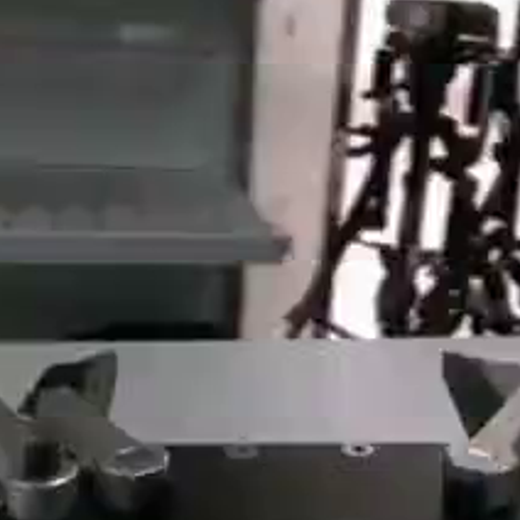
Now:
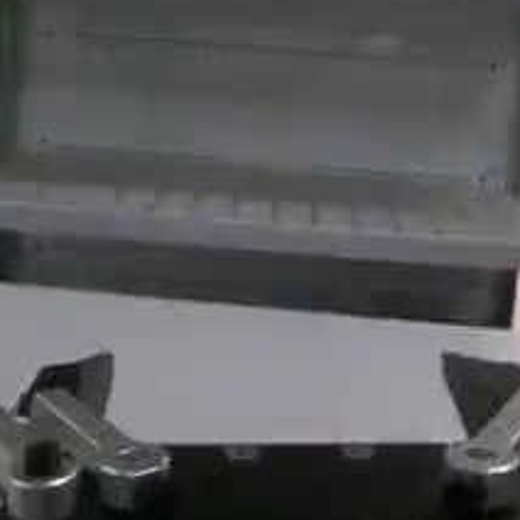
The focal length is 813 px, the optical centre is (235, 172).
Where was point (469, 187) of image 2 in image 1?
[191, 179]
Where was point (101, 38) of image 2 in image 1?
out of view
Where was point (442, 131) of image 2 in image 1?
[161, 120]
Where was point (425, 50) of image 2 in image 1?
[138, 35]
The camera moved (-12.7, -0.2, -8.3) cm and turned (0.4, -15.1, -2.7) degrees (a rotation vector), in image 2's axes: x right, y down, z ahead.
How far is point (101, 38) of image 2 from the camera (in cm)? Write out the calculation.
In image 1: out of view, so can't triangulate
Estimated depth ≈ 141.8 cm
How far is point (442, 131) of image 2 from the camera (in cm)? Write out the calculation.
In image 1: (161, 120)
Lens distortion: small
Corrected for the turn = (161, 120) rotated by (-0.4, 15.1, 2.7) degrees = (379, 127)
Parallax in x = 379 - 442 = -63 px
Pixels from centre = 379 - 235 = 144 px
Depth = (focal length * move right - pixels from centre * move ahead) / parallax = (813 * (-12.7) - 144 * (-8.3)) / (-63) = (-10325.1 - (-1195.2)) / (-63) = -9129.9 / (-63) = 144.9 cm
